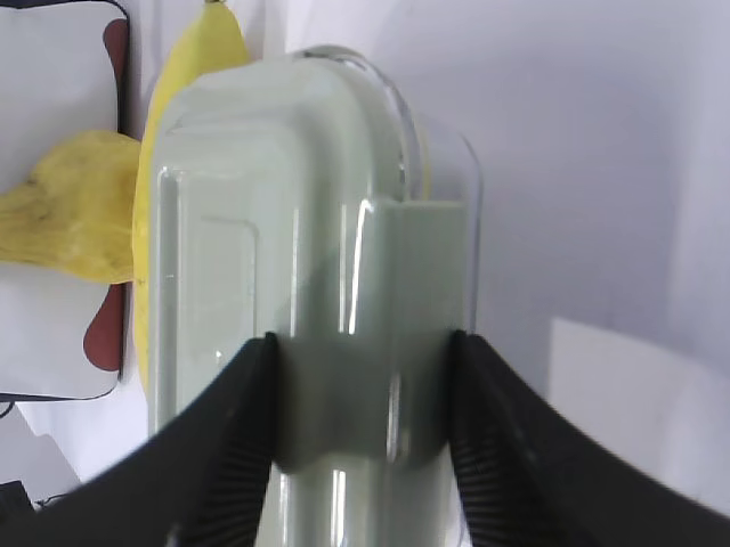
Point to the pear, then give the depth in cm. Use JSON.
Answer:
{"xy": [69, 218], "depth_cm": 24.2}

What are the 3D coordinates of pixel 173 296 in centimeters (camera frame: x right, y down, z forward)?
(-5.0, 1.1, 14.4)

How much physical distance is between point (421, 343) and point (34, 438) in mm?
560

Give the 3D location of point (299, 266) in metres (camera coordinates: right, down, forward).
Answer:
(-0.013, 0.002, 0.103)

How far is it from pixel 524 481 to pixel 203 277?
0.290 ft

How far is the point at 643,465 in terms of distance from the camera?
0.126 m

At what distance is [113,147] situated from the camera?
255 millimetres

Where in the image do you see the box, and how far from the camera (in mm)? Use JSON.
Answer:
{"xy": [298, 228], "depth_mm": 102}

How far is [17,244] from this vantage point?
24.0 centimetres

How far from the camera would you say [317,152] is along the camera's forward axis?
0.328 feet

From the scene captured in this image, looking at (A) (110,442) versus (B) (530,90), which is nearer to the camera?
(B) (530,90)

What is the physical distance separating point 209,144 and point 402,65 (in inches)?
2.85

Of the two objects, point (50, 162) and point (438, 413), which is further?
point (50, 162)

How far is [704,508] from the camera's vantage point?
0.206 feet

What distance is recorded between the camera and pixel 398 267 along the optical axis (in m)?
0.095

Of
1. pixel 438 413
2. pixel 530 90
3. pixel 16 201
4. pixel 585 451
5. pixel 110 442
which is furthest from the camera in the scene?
pixel 110 442

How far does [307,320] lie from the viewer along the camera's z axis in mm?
103

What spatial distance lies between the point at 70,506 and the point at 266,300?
2.16 inches

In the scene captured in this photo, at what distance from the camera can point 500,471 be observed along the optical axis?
3.25 inches

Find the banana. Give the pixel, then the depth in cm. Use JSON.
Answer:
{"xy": [211, 47], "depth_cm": 21.1}
